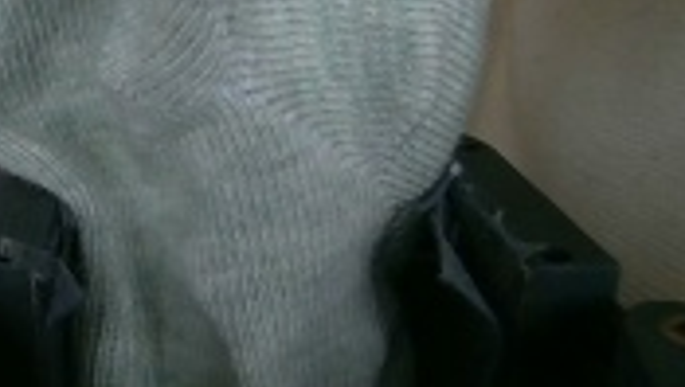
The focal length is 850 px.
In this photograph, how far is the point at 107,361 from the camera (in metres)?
0.085

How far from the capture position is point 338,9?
8.6 cm

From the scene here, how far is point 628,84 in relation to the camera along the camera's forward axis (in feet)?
0.349

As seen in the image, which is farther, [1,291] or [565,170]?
[565,170]

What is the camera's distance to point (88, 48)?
8.4 centimetres

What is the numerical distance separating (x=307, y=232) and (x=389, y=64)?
0.019 m

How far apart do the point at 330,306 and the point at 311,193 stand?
0.012 metres

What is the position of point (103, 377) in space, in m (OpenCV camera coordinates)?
(-0.025, 0.019, 0.085)

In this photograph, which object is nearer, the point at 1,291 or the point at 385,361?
the point at 1,291

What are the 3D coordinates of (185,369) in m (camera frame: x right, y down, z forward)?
(-0.016, 0.018, 0.088)

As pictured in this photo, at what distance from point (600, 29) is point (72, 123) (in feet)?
0.221

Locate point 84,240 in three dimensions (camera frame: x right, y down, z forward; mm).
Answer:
(-27, 5, 85)

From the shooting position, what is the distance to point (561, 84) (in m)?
0.112

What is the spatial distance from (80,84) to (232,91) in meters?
0.016

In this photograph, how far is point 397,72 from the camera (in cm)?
9.0

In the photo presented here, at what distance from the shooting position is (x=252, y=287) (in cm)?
8.6

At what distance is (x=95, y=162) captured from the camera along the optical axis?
8.6 centimetres

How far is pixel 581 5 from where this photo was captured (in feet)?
0.390

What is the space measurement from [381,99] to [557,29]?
1.71 inches
